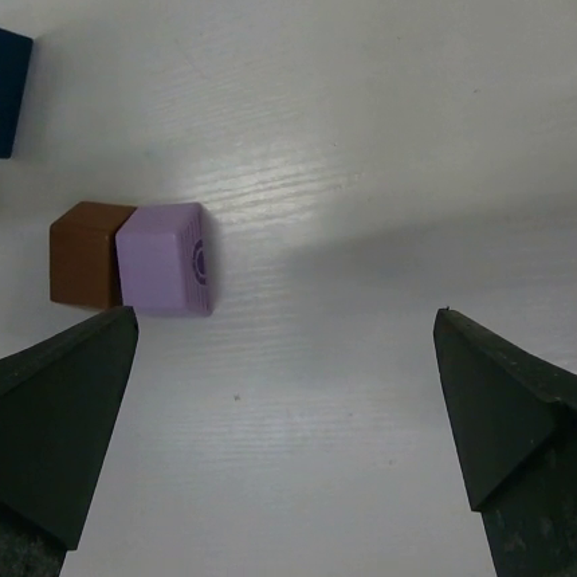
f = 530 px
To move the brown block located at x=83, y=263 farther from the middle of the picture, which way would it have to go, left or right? left
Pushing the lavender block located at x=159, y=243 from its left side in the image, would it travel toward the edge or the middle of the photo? the middle
